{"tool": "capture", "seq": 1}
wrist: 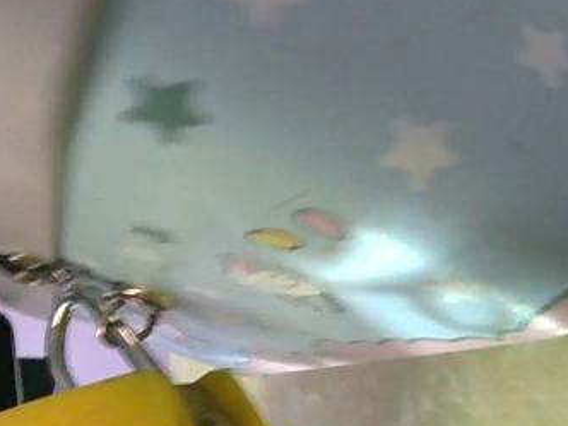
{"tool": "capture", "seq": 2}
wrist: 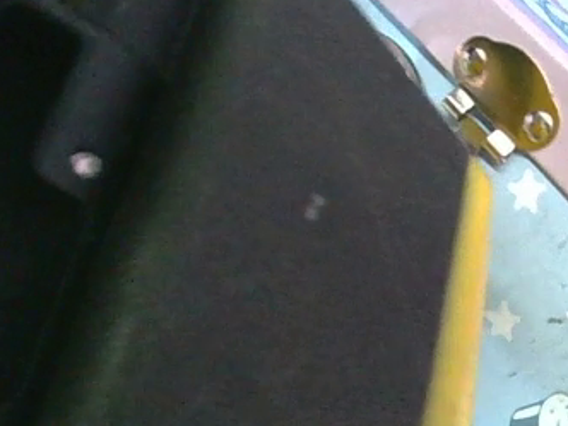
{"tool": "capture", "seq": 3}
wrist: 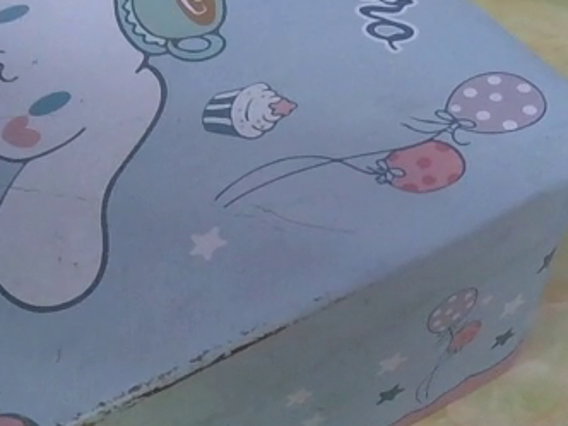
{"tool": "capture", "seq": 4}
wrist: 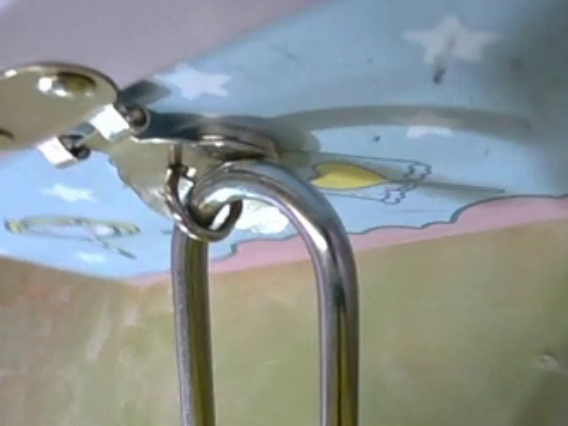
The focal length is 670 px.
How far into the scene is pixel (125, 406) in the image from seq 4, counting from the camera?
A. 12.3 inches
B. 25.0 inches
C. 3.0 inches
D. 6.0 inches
D. 6.0 inches
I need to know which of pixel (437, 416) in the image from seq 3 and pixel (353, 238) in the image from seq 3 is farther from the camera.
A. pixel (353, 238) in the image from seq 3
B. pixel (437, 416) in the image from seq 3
B. pixel (437, 416) in the image from seq 3
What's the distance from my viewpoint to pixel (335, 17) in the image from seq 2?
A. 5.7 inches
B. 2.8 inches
B. 2.8 inches
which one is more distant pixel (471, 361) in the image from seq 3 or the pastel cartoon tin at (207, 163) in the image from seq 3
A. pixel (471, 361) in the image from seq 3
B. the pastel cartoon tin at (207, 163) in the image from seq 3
A. pixel (471, 361) in the image from seq 3
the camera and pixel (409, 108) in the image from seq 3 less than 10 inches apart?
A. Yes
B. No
A. Yes
